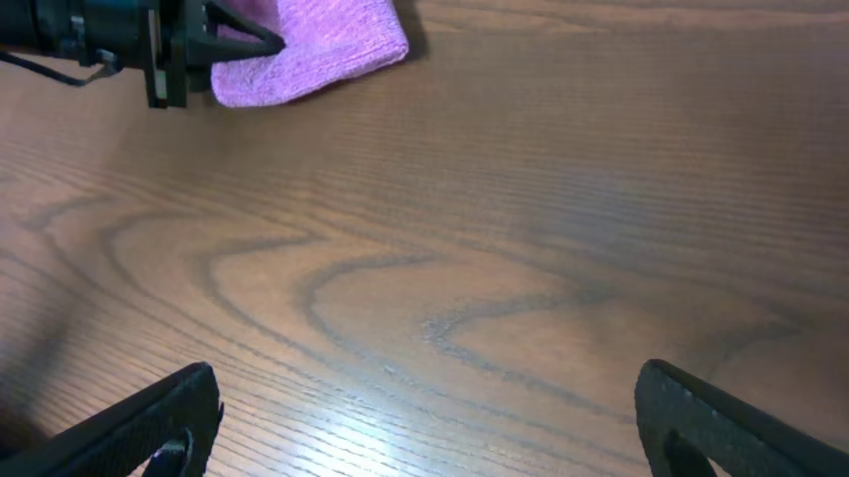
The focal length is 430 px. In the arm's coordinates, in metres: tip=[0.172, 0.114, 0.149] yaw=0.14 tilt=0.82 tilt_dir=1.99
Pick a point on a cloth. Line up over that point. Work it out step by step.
Cloth: at (342, 33)
Going straight down, the gripper lands at: (504, 395)
Offset right in the picture ≈ -0.103 m
Offset up in the picture ≈ 0.260 m
Picture right, in the arm's axes = (cos(yaw), sin(yaw)) = (cos(0.14), sin(0.14)) = (0.990, 0.140)
Picture up, in the arm's axes = (-sin(yaw), cos(yaw)) = (-0.140, 0.990)
Move = offset right * picture right + offset up * picture up = -0.103 * (0.990, 0.140) + 0.260 * (-0.140, 0.990) = (-0.138, 0.243) m
New position = tip + move = (0.172, 0.114) + (-0.138, 0.243) = (0.034, 0.357) m
Distance to move = sqrt((-0.138)^2 + 0.243^2) = 0.279 m
Lined up to begin with (within 0.02 m)? 0.279 >= 0.02, so no
